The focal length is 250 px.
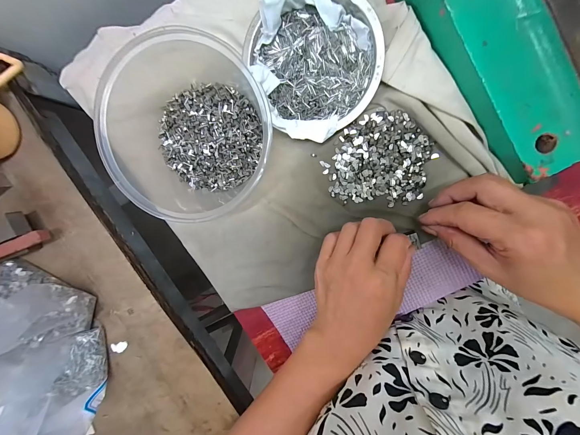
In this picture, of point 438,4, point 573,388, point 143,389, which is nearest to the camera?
point 573,388

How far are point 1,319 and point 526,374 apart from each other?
0.415 meters

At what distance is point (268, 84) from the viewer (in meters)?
0.234

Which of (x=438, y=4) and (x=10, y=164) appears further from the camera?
(x=10, y=164)

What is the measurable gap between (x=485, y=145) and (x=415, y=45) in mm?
104

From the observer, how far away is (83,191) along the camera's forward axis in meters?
0.262

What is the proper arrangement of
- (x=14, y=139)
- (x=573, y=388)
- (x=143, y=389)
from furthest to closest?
(x=143, y=389) > (x=14, y=139) > (x=573, y=388)

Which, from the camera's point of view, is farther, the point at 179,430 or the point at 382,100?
the point at 179,430

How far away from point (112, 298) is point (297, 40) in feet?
1.081

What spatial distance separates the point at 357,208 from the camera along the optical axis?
256 millimetres

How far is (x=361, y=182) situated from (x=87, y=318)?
325 mm

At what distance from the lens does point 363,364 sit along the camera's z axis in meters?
0.214

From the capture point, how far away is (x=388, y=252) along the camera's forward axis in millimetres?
201

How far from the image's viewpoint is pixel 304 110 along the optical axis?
0.244 meters

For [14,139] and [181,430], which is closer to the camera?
[14,139]

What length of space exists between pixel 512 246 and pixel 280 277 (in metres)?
0.202

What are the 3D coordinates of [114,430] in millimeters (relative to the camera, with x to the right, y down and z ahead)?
(-218, 264, 309)

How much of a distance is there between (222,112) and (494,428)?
309 millimetres

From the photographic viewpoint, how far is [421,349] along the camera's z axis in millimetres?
221

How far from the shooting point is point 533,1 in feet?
0.546

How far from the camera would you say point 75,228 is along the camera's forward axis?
262mm

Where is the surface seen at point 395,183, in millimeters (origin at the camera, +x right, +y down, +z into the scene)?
(104, -34, 246)

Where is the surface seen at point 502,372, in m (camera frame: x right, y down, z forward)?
(0.159, 0.116, 0.186)
